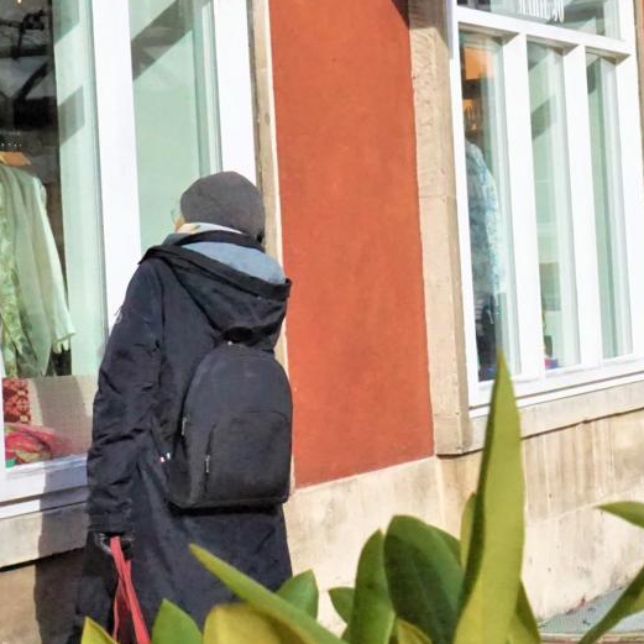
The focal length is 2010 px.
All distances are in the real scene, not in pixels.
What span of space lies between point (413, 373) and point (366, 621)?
7095 mm

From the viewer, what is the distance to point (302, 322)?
24.2 ft

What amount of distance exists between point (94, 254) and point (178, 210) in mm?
323

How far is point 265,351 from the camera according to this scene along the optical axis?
578 centimetres

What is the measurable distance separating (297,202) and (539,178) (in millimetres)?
2710

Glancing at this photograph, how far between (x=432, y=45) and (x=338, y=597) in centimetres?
723

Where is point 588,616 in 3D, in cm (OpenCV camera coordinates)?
(115, 127, 866)

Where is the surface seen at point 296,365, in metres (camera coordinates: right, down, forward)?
(-0.09, 0.16, 7.34)

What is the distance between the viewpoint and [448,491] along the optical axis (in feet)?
27.2

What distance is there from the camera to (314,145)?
753cm

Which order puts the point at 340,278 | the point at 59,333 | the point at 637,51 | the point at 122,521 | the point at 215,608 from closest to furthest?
1. the point at 215,608
2. the point at 122,521
3. the point at 59,333
4. the point at 340,278
5. the point at 637,51

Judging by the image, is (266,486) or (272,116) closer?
(266,486)

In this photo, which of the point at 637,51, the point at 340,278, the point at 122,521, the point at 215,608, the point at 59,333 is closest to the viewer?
the point at 215,608

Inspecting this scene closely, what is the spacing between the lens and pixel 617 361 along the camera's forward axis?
10248 mm

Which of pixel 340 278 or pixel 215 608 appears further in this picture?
pixel 340 278

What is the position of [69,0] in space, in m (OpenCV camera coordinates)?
(-0.81, -1.04, 6.52)

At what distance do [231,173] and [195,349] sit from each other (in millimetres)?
528

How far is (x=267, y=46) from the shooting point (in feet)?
23.5

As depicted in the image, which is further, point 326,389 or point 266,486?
point 326,389

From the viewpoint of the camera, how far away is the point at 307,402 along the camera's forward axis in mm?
7390

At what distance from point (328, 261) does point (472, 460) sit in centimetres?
139

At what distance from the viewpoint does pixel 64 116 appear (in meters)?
6.50

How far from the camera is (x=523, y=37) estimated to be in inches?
371
